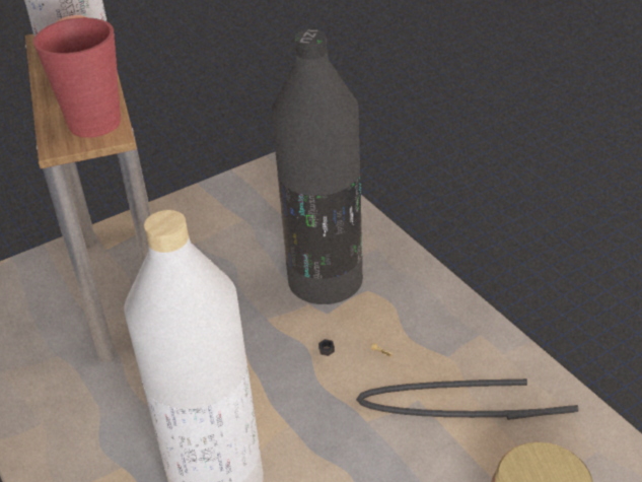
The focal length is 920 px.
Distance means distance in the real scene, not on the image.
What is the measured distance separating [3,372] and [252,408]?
339 millimetres

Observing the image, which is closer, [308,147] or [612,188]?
[308,147]

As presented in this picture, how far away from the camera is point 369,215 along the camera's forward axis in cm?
116.8

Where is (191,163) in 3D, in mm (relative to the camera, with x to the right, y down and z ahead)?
(-399, -237, 2844)

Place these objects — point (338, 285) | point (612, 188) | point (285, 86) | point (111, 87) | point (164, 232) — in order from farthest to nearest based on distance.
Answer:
1. point (612, 188)
2. point (338, 285)
3. point (285, 86)
4. point (111, 87)
5. point (164, 232)

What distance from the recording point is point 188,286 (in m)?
0.684

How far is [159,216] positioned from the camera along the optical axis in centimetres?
67.9

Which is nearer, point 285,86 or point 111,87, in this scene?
point 111,87

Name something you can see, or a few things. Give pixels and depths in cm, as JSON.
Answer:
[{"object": "cup", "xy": [82, 73], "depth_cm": 78.3}, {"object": "bottle", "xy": [318, 176], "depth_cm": 93.3}]

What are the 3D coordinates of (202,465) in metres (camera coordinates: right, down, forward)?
(-0.101, 0.191, 0.787)

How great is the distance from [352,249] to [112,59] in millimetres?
346

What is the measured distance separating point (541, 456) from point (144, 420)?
15.87 inches

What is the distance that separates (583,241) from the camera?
2477mm

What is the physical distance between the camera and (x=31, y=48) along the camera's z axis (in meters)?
0.969

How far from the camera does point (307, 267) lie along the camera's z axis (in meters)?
1.016

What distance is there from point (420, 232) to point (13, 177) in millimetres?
1263

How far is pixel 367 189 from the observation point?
270.1 centimetres

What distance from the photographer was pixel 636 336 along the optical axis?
2.201 m
